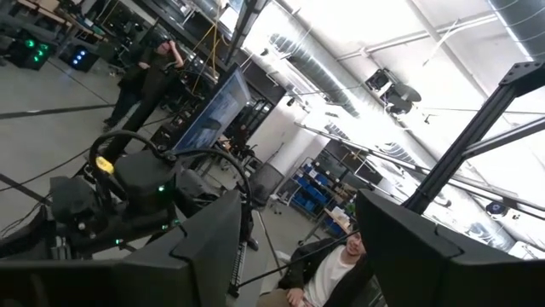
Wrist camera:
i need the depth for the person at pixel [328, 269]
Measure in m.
Approx. 1.72 m.
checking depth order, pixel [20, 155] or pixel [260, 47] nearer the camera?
Pixel [20, 155].
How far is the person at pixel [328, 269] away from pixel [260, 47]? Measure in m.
Approx. 3.84 m.
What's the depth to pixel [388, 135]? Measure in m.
Approx. 4.23 m.
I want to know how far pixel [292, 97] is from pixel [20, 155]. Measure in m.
Approx. 3.67 m.
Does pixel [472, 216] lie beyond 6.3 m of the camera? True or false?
False.
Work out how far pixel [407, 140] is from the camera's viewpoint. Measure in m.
Approx. 4.17 m.
